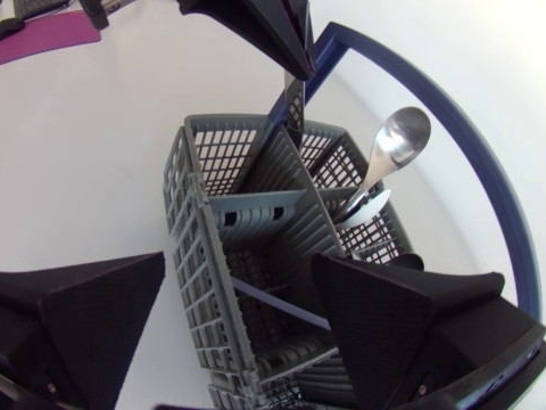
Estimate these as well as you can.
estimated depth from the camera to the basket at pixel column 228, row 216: 16.4 centimeters.
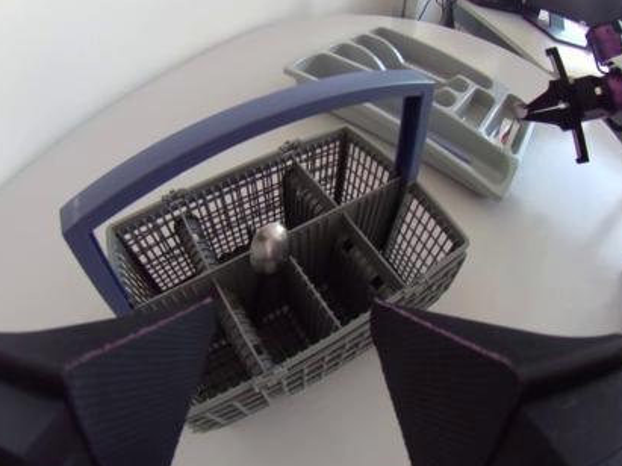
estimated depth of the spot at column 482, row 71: 52.0 centimeters.
